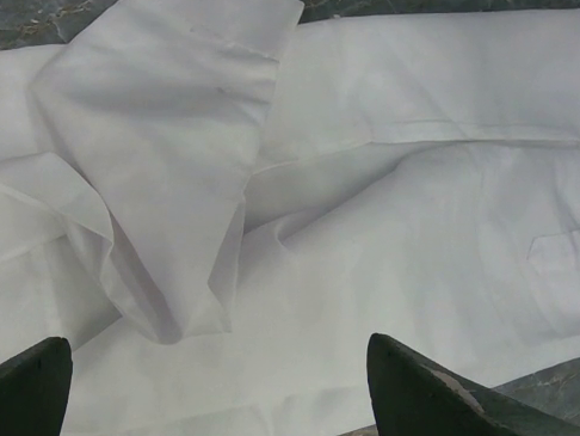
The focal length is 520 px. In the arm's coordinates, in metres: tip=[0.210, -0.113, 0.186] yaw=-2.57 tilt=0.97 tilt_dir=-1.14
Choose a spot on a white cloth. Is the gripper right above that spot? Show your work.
White cloth: pixel (466, 155)
Where the gripper would land: (165, 332)
Error right in the image: about 0.209 m
Error up in the image: about 0.120 m
Image right, in the arm's axes = (cos(yaw), sin(yaw)) = (cos(-2.57), sin(-2.57)) = (-0.841, -0.541)
Image up, in the arm's axes = (-sin(yaw), cos(yaw)) = (0.541, -0.841)
Move = error right * image right + error up * image up = 0.209 * (-0.841, -0.541) + 0.120 * (0.541, -0.841) = (-0.111, -0.214) m
New position = tip + move = (0.210, -0.113) + (-0.111, -0.214) = (0.099, -0.327) m
Length of the move = sqrt((-0.111)^2 + (-0.214)^2) = 0.241 m
Lined up (within 0.02 m)? 0.241 >= 0.02, so no
